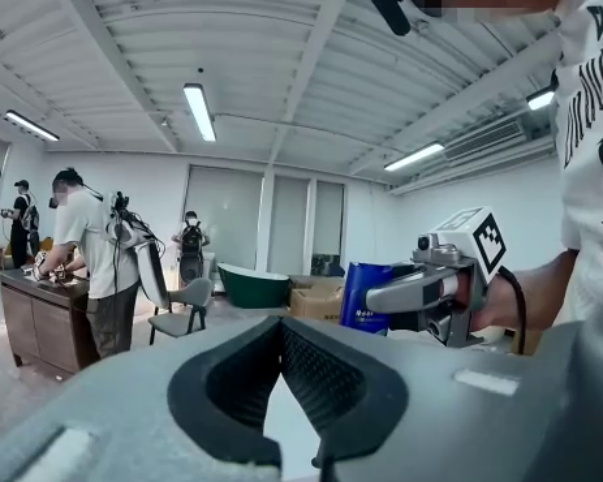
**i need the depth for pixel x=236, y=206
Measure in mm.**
About 3852 millimeters.

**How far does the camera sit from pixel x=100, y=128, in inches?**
About 85 inches.

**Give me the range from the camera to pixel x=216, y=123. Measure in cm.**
About 258 centimeters.

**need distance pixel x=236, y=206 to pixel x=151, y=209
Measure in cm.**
About 173 centimeters.

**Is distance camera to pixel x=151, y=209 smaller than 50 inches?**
No.

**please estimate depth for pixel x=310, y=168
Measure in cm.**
About 403 centimeters.

